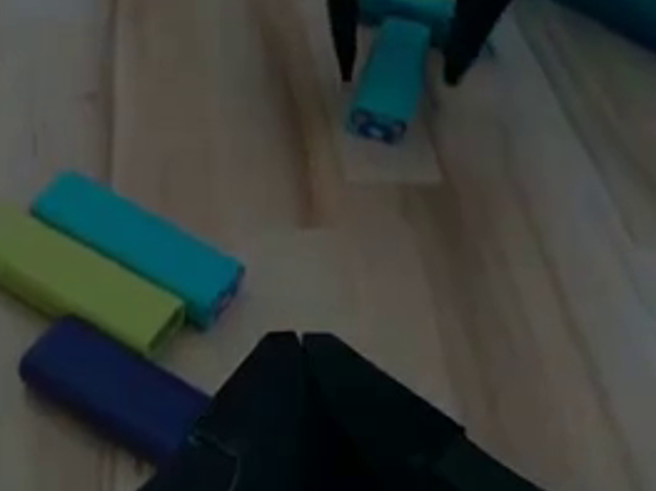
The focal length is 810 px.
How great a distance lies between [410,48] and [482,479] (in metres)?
0.334

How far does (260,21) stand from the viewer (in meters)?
0.403

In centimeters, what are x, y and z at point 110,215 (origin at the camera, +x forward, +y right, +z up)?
(27.9, -7.7, 1.1)

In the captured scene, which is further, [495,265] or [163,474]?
[495,265]

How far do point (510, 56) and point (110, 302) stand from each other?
25.5cm

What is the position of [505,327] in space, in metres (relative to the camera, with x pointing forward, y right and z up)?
(0.298, 0.061, -0.029)

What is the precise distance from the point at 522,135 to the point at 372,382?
30.5cm

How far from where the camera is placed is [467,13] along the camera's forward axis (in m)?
0.347

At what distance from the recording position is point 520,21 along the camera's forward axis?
1.461 ft

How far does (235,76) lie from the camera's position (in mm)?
369

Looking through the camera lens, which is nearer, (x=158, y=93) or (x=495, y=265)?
(x=495, y=265)

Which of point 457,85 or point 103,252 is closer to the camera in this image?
point 103,252

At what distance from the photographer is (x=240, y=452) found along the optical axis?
0.071 m

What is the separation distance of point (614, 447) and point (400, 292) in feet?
0.279

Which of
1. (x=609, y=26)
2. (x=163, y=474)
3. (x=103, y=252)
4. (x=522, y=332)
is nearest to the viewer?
(x=163, y=474)

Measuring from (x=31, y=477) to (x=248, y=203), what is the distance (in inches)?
5.29

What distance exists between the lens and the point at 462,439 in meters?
0.077

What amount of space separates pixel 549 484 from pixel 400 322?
7.0 centimetres

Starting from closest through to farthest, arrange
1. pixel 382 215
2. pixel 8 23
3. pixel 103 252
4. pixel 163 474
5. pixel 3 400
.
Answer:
pixel 163 474 → pixel 3 400 → pixel 103 252 → pixel 382 215 → pixel 8 23

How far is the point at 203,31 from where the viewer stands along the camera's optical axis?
0.390m

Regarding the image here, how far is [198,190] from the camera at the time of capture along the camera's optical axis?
0.315m

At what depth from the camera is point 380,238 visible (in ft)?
1.037

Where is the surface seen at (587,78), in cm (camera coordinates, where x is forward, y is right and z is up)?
(41.7, 12.6, 8.3)
